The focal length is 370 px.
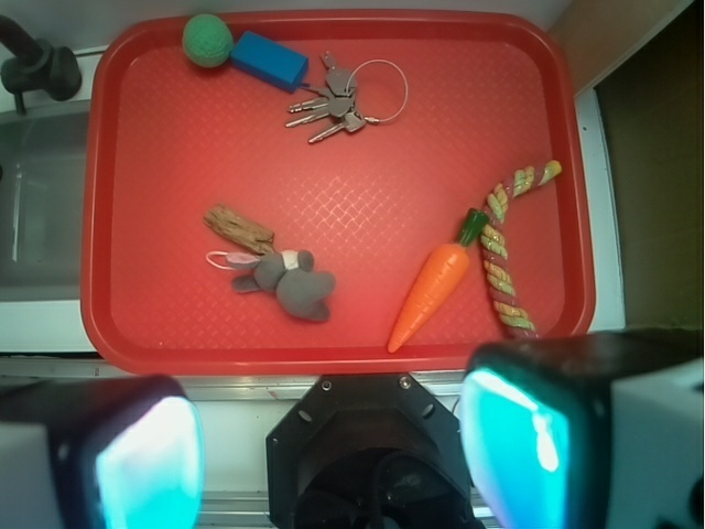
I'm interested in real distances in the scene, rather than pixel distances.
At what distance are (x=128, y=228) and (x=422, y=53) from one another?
296mm

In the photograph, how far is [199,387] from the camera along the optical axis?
0.291 meters

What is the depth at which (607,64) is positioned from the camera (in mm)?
260

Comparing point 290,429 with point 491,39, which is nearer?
point 290,429

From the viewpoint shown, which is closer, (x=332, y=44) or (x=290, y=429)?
(x=290, y=429)

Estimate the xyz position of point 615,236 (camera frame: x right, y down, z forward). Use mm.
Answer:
(253, -30, 312)

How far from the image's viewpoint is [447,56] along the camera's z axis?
31.4 centimetres

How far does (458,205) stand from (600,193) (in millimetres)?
137

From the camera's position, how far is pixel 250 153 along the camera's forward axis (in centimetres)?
30.4

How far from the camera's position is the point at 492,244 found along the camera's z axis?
28.4 cm

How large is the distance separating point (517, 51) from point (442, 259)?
21.5cm

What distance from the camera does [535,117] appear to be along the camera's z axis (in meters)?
0.312

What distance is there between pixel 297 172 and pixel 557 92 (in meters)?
0.239

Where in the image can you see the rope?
(499, 259)

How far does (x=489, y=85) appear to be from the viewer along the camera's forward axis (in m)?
0.313

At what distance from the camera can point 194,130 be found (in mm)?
304

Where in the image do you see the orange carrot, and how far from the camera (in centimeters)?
(432,290), 27.8 centimeters

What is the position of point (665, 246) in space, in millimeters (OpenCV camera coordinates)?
(263, -19, 265)
